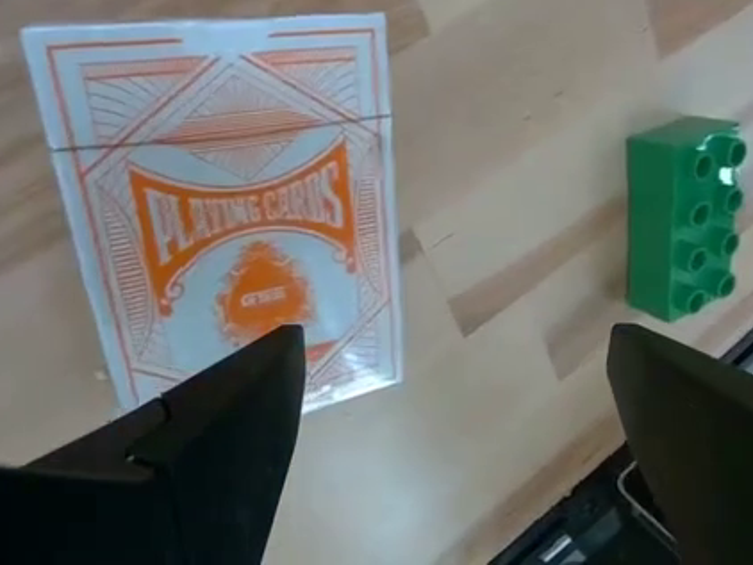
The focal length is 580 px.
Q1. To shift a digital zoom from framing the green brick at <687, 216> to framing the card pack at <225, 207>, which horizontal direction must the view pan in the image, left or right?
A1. Left.

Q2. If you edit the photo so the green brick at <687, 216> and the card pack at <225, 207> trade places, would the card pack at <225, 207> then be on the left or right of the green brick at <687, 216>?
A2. Right.

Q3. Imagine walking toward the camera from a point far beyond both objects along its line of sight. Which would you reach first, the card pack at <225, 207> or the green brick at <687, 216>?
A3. The green brick.

